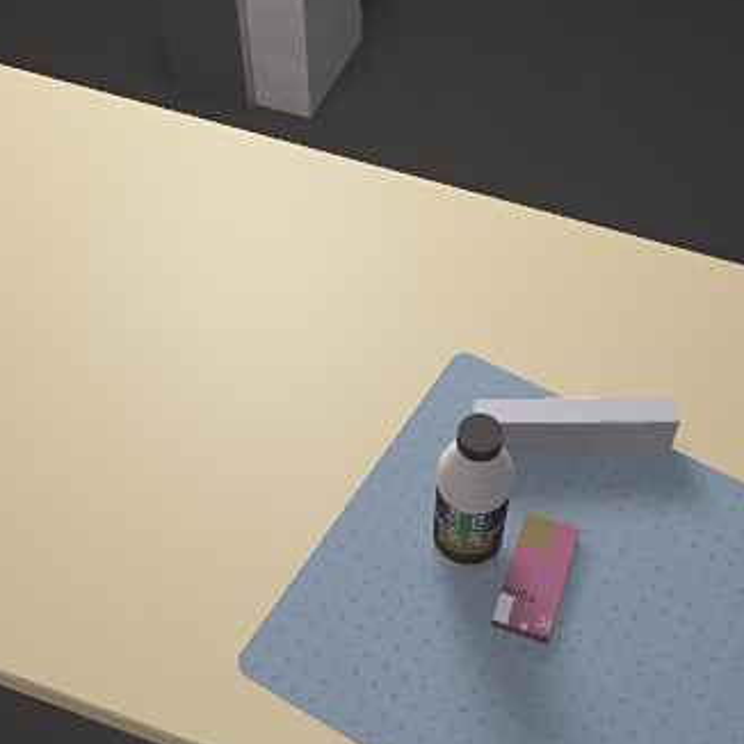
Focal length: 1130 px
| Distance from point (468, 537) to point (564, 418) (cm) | 13.4 centimetres |
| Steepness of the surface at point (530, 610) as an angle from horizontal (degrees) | 0 degrees |
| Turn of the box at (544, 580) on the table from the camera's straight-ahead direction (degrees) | 21 degrees |
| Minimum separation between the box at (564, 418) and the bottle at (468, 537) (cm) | 5.2 centimetres |
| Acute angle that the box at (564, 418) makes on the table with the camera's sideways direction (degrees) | 0 degrees |
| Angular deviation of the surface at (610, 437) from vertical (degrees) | 0 degrees |
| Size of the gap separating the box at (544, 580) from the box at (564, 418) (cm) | 5.8 centimetres |
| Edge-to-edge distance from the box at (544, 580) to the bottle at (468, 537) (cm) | 1.0 centimetres |
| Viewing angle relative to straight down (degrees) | 37 degrees |
